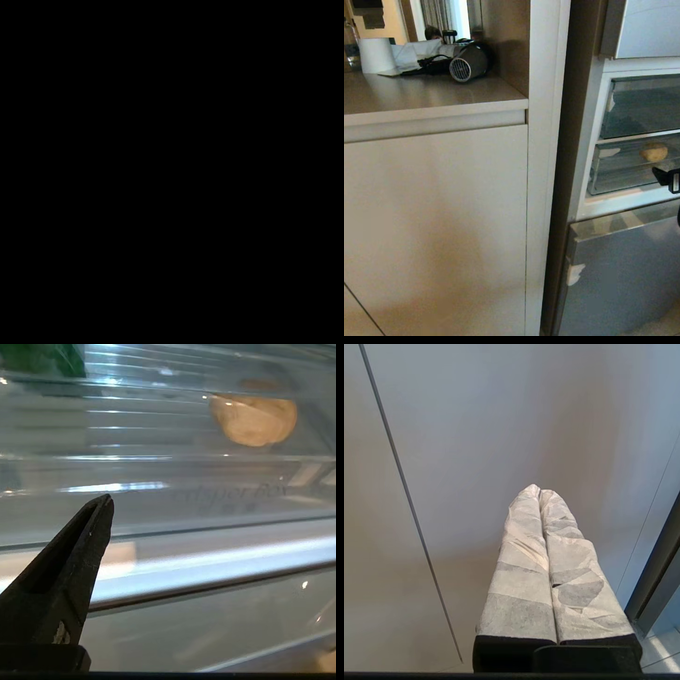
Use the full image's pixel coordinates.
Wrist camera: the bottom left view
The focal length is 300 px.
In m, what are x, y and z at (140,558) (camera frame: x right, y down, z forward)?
(-0.020, 0.034, 0.231)

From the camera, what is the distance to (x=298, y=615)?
274 millimetres

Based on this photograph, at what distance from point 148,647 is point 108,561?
7.5cm

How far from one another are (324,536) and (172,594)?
15.7cm

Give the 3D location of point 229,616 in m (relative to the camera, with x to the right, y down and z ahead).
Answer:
(0.054, 0.092, 0.261)

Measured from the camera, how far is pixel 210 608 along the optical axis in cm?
26.3

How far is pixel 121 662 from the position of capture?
227mm

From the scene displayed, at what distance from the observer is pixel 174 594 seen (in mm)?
267

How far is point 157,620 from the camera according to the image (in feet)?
0.82

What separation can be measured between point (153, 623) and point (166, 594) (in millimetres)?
28

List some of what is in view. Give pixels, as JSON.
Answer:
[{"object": "dark-green pepper", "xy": [41, 358]}, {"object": "potato", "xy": [253, 418]}]

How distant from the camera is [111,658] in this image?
0.23 metres

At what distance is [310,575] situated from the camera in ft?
0.99

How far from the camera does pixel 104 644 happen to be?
0.23m

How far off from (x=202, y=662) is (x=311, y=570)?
154 mm
